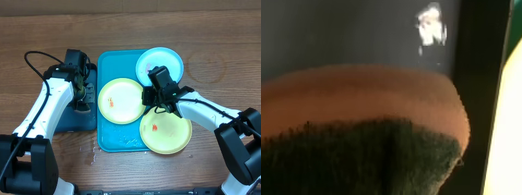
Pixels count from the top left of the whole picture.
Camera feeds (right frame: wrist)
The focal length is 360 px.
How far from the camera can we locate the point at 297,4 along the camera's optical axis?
144 mm

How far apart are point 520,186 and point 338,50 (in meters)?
0.102

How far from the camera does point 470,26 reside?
0.142 meters

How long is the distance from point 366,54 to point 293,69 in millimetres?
32

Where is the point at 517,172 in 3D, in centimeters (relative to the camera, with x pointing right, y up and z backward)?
(5.5, -3.4, -16.3)

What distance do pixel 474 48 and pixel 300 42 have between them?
2.73 inches

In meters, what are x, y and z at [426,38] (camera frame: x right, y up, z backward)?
(0.014, 0.024, -0.150)

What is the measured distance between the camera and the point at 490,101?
4.94 inches

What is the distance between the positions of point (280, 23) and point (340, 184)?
3.96 inches

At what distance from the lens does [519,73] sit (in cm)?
15.3

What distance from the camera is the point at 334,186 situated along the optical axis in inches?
2.53

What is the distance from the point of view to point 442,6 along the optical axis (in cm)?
14.7

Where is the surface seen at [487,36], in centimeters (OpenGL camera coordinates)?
(3.3, 2.1, -12.9)

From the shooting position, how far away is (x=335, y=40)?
5.83 inches

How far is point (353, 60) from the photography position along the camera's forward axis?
15.1cm

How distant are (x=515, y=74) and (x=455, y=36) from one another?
30mm

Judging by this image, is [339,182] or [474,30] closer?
[339,182]

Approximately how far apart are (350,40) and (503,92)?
0.067 metres

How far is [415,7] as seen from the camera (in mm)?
147
